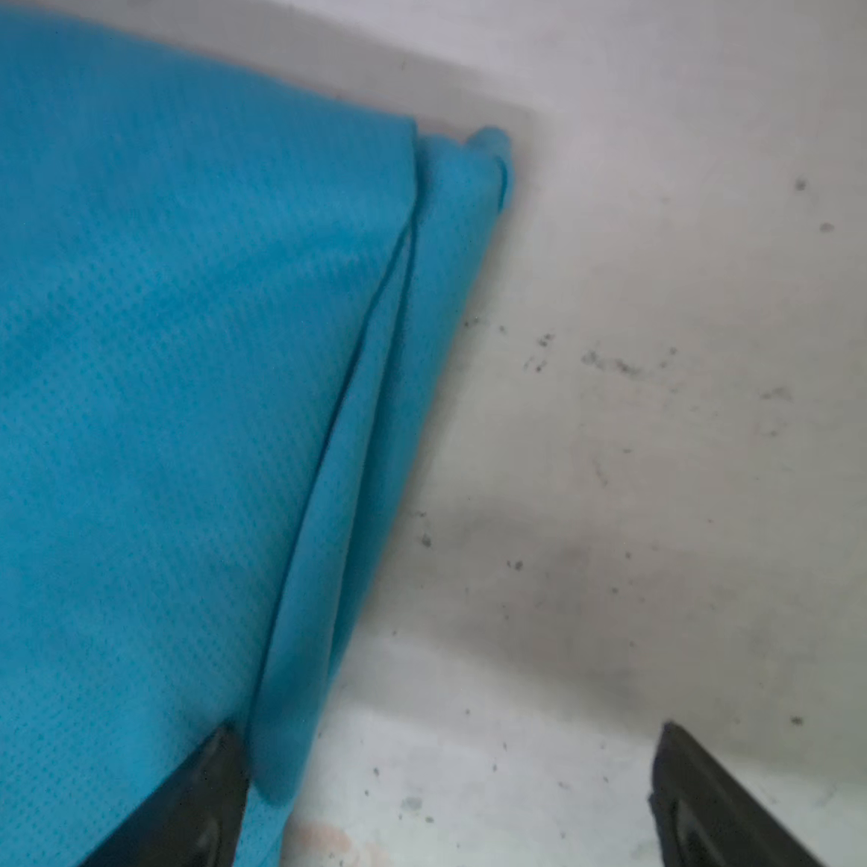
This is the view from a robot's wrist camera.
left or right from the jaws to the blue cloth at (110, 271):
left
end effector to the blue cloth axial:
2 cm
wrist cam up-down from the gripper axis to the blue cloth:
up 8 cm
